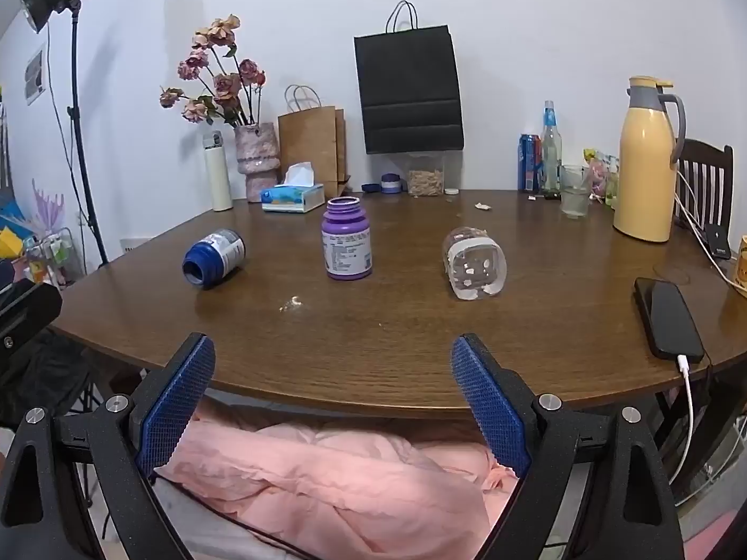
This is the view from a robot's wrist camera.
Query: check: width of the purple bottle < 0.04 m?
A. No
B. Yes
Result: A
